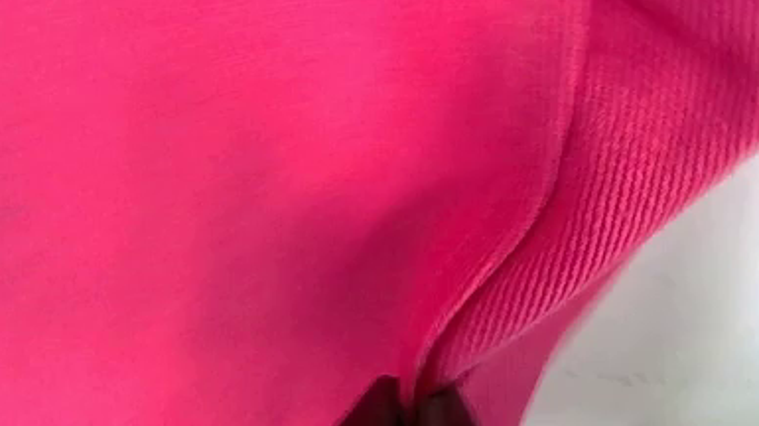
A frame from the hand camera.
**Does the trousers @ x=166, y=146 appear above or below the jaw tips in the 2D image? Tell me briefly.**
The trousers @ x=166, y=146 appears above the jaw tips in the 2D image.

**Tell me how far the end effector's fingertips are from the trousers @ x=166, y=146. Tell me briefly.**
Around 6.7 centimeters to the trousers @ x=166, y=146.

